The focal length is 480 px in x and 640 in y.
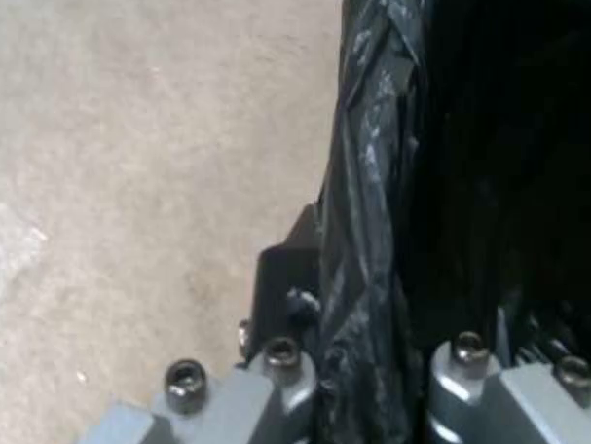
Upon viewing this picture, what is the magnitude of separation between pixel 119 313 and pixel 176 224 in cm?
6.0

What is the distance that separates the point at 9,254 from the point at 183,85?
157mm

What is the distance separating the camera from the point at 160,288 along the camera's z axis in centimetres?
32.1

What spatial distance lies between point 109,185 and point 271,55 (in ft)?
0.49

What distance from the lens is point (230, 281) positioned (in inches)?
12.81

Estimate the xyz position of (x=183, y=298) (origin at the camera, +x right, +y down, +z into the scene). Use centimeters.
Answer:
(-7.6, 3.9, 31.9)

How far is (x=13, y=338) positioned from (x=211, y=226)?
5.56 inches

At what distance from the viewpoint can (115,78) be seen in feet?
1.24

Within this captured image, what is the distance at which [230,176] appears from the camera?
1.155ft

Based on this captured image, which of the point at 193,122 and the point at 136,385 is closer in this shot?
the point at 136,385

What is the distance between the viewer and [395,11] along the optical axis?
11.5cm

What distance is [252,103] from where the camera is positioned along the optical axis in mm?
374

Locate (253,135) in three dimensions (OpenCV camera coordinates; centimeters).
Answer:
(-3.2, -4.9, 36.5)

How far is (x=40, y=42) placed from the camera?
38.6cm

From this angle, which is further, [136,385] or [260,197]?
[260,197]

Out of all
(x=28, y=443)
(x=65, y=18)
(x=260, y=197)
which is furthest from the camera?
(x=65, y=18)

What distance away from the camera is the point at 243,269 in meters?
0.33

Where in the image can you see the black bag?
(365,285)
